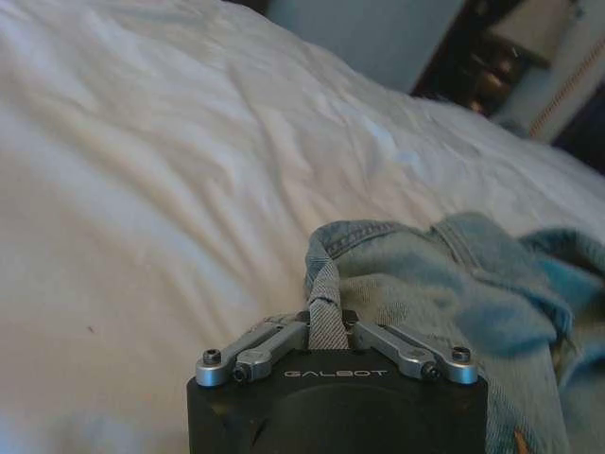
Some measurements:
Query: How far from the camera would you say the spot at pixel [265, 59] is in m?
Result: 0.719m
Query: Estimate, in the real 3D scene, the distance from the spot at pixel [142, 70] to the spot at pixel [112, 201]. Answer in m.
Result: 0.231m
Query: the spot at pixel [112, 201] or the spot at pixel [476, 25] nearer to camera
Result: The spot at pixel [112, 201]
Query: distance camera the spot at pixel [375, 37]
Answer in m.
Result: 3.313m
